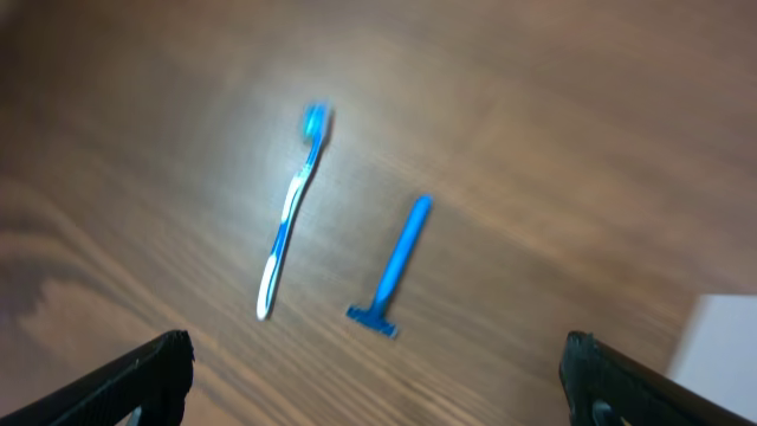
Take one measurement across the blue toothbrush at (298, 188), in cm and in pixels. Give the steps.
Real size ≈ 19.0 cm
Edge pixels: (264, 320), (321, 103)
Apparent size = √((321 − 264)² + (320 − 103)²) = 224 px
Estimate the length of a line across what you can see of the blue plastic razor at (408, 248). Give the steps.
Real size ≈ 11.5 cm
Edge pixels: (369, 327), (432, 200)
Apparent size = √((432 − 369)² + (327 − 200)²) = 142 px
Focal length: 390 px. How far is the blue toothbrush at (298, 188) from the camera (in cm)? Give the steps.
Depth = focal length × real size / apparent size = 390 × 19.0 / 224 = 33.1 cm
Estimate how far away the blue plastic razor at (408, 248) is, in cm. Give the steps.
Depth = focal length × real size / apparent size = 390 × 11.5 / 142 = 31.6 cm
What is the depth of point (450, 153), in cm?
33.2
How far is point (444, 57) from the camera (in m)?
0.350
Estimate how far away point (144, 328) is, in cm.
31.6
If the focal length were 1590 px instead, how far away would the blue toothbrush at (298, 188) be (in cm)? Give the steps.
Depth = focal length × real size / apparent size = 1590 × 19.0 / 224 = 134.9 cm
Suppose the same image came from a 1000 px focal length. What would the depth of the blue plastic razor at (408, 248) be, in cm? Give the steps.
Depth = focal length × real size / apparent size = 1000 × 11.5 / 142 = 81.0 cm
